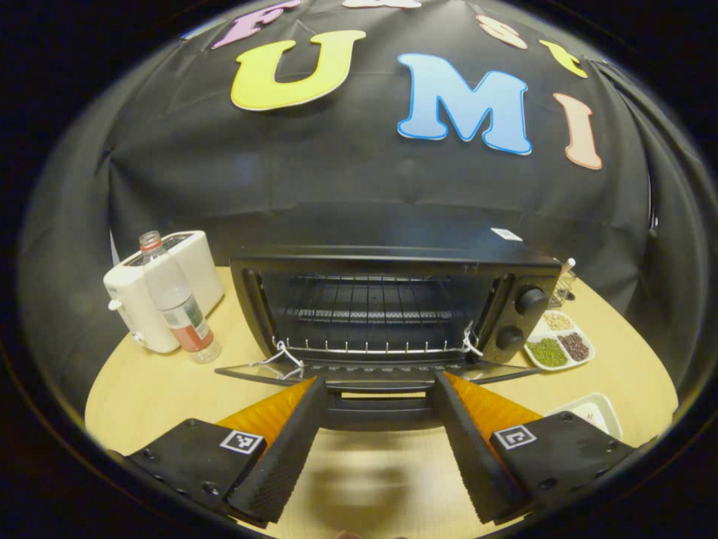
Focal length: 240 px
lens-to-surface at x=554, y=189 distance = 439 mm
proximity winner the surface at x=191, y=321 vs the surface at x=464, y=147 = The surface at x=191, y=321
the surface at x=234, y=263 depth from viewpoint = 206 mm
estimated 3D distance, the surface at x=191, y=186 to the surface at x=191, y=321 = 436 mm
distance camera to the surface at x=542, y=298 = 195 mm
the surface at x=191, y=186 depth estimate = 483 mm
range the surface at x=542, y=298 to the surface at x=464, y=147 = 423 mm
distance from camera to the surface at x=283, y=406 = 102 mm
